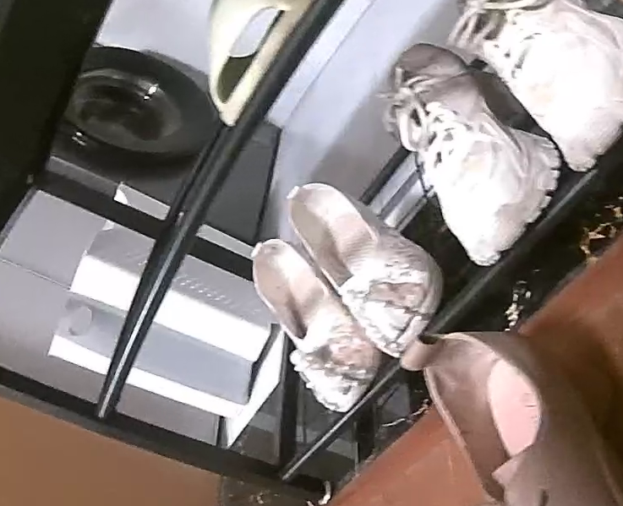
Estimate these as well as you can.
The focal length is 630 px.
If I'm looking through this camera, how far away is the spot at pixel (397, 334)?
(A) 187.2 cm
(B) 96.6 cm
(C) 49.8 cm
C
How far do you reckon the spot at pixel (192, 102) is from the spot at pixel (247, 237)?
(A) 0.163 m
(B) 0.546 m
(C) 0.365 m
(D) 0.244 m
B
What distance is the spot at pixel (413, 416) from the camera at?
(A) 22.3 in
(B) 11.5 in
A
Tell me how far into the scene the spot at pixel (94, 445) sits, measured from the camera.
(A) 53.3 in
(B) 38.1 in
B
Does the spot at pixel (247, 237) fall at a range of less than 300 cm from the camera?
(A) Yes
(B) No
A
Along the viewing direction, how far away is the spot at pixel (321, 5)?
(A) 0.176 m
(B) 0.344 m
B
